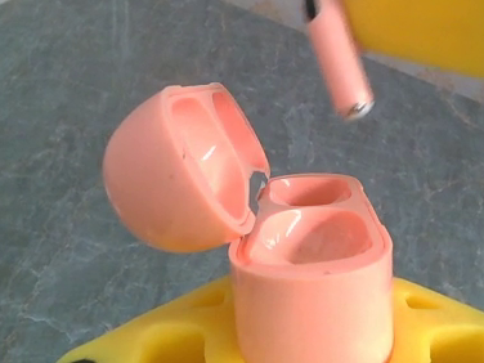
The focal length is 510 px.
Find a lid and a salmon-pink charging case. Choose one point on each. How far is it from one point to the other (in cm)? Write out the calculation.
Lid: pixel (186, 169), depth ~ 5.6 cm
Salmon-pink charging case: pixel (288, 336), depth ~ 5.8 cm
Gap across the image ~ 2.3 cm
Depth gap = 5.8 - 5.6 = 0.2 cm
Distance = sqrt(gap across the image**2 + depth gap**2) = sqrt(2.3**2 + 0.2**2) = 2.3 cm
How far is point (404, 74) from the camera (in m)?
0.705
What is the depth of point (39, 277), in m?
0.378
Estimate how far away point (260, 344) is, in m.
0.060
